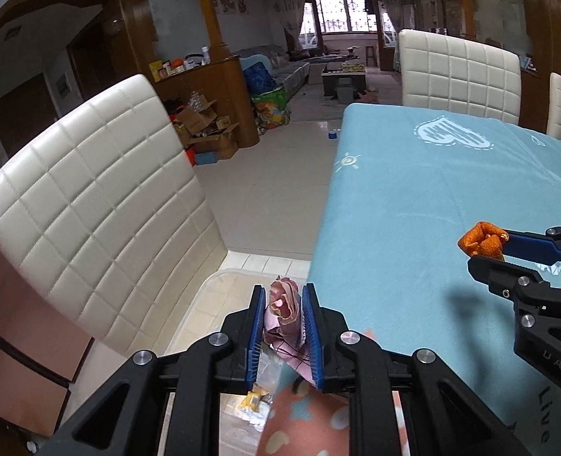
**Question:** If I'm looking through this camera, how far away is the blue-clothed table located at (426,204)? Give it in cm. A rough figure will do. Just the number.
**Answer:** 25

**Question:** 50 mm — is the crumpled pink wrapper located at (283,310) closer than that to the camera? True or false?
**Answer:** False.

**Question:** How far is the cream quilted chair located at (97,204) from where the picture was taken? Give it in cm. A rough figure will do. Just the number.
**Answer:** 32

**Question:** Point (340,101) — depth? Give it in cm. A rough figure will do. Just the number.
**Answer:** 279

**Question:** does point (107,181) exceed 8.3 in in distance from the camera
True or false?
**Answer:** True.

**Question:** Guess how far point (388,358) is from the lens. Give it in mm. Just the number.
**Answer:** 68

